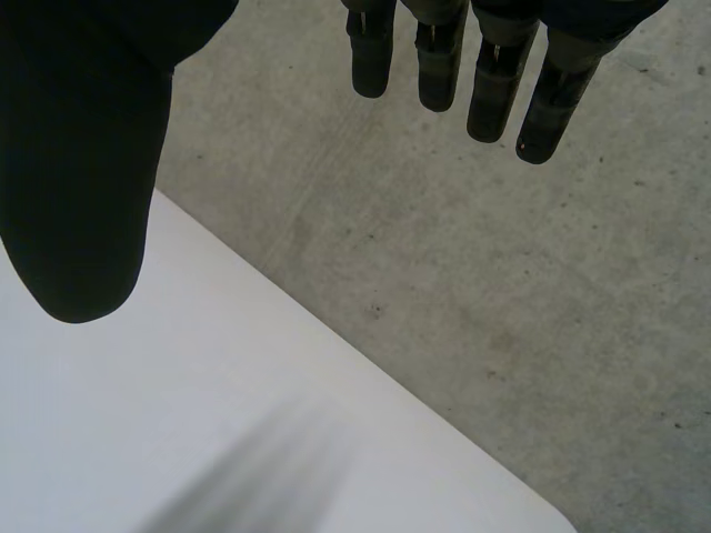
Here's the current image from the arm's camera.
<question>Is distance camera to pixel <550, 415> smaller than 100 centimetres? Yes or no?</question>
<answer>Yes</answer>
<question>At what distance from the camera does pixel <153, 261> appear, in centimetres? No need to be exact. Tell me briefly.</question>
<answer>Measured from the camera, pixel <153, 261> is 60 centimetres away.</answer>
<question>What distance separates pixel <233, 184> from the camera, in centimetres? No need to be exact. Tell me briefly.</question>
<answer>The distance from the camera to pixel <233, 184> is 78 centimetres.</answer>
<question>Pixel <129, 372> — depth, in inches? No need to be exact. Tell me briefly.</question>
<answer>The camera is separated from pixel <129, 372> by 16 inches.</answer>
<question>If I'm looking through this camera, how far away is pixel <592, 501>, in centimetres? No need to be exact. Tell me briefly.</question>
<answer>The distance between the lens and pixel <592, 501> is 64 centimetres.</answer>
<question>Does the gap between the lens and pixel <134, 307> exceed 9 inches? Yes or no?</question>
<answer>Yes</answer>
